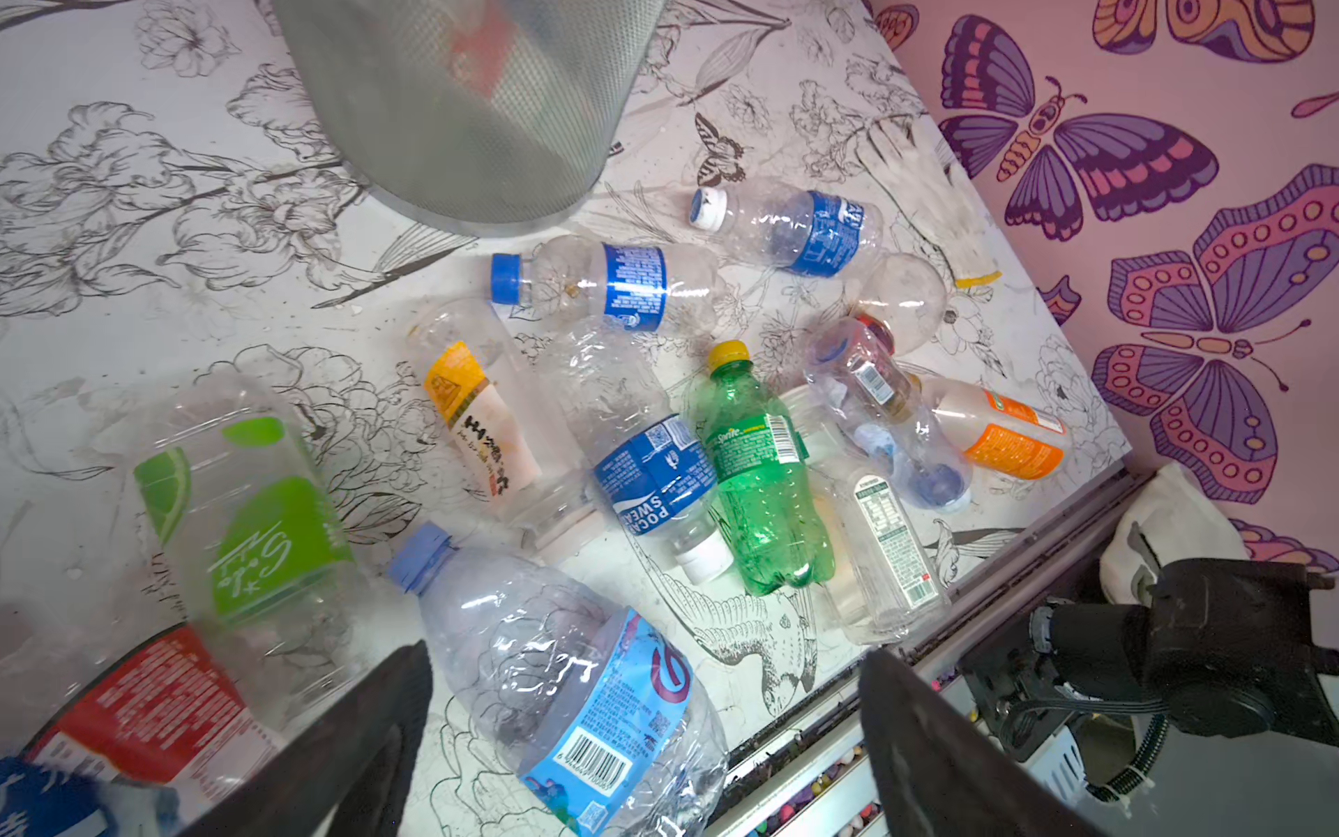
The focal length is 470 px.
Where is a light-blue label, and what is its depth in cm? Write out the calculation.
Pixel: (623, 720)
Endpoints: (583, 708), (658, 754)
Apparent size = sqrt((658 - 583)**2 + (754 - 708)**2) = 88 px
Physical size ~ 4.5 cm
Distance = focal length * physical size / apparent size = 470 * 4.5 / 88 = 24.0 cm
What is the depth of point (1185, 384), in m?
0.502
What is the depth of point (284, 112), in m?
0.327
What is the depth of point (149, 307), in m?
0.264
